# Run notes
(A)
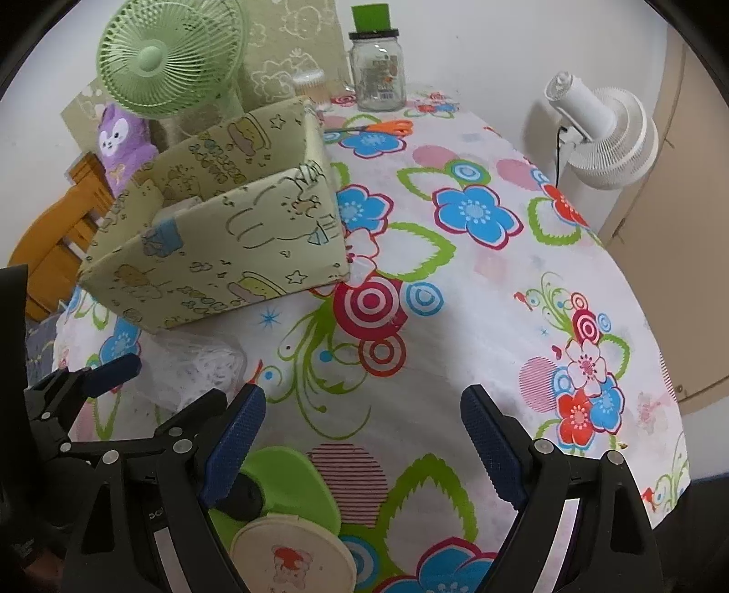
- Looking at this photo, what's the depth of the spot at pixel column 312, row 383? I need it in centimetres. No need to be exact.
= 17
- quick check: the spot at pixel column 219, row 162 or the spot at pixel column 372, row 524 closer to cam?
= spot at pixel column 372, row 524
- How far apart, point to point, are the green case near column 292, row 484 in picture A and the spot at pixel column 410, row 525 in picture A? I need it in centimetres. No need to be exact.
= 7
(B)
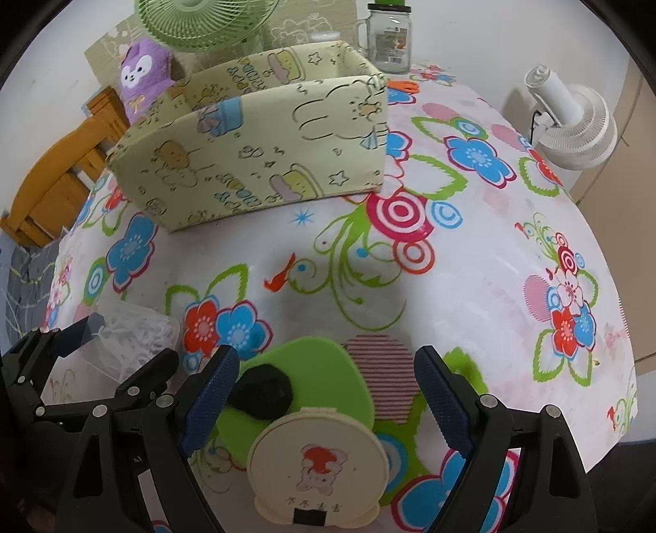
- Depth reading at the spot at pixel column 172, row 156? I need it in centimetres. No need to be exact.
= 12
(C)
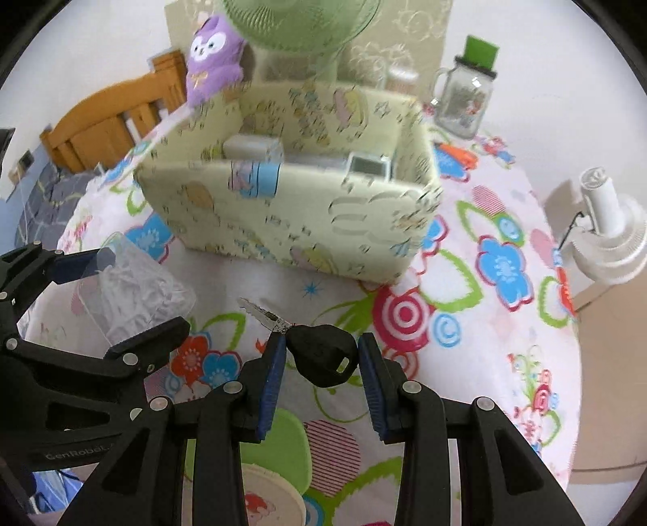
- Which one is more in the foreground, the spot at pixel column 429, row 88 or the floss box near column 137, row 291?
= floss box near column 137, row 291
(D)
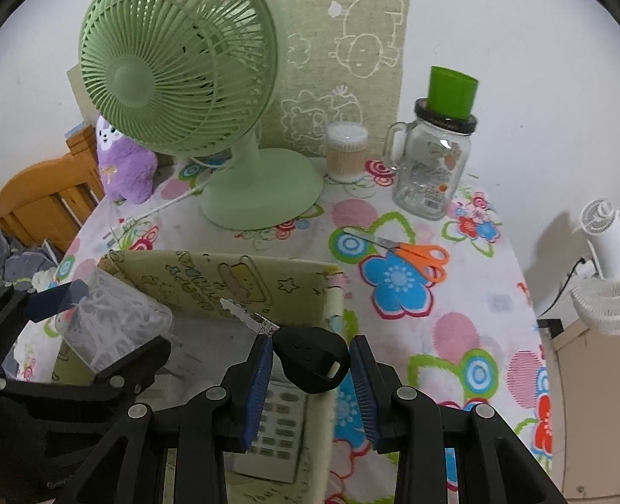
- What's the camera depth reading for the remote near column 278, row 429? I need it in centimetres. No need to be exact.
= 15
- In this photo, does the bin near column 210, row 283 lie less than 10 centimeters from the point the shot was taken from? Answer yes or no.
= no
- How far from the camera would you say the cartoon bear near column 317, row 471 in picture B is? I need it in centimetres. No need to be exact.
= 10
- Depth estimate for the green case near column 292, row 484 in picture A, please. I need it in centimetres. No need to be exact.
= 14
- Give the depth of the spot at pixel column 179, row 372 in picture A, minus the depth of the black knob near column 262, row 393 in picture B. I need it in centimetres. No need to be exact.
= 5
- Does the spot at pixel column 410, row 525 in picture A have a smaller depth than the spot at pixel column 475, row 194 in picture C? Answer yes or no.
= yes
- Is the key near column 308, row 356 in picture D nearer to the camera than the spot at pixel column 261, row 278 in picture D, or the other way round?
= key near column 308, row 356 in picture D
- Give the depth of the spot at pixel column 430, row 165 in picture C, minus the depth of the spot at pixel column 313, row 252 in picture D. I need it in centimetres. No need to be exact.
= -17
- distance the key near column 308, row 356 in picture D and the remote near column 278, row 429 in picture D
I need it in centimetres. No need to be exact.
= 9
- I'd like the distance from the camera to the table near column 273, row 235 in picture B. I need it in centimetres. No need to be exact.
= 18
